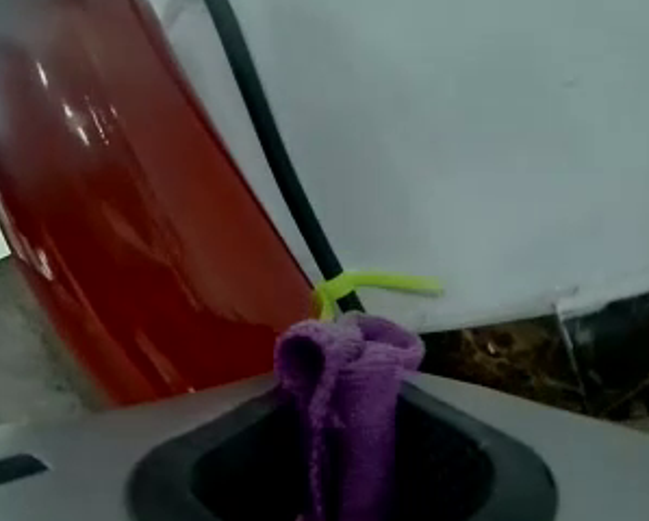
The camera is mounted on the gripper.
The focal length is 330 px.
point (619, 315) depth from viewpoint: 4.8 inches.
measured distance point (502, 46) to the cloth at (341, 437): 6.0 inches.
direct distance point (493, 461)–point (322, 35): 7.1 inches.
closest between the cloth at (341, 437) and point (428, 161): The cloth at (341, 437).
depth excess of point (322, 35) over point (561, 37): 2.2 inches.
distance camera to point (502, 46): 4.0 inches.
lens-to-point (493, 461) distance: 2.4 inches.
